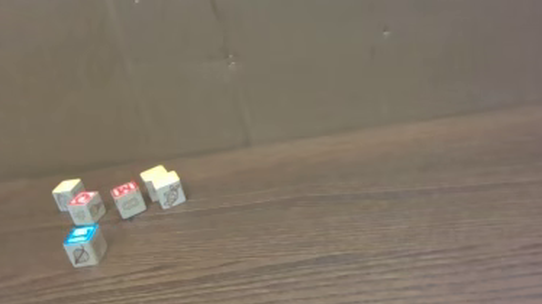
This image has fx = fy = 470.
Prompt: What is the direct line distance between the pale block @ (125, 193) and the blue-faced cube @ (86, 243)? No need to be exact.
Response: 9 centimetres

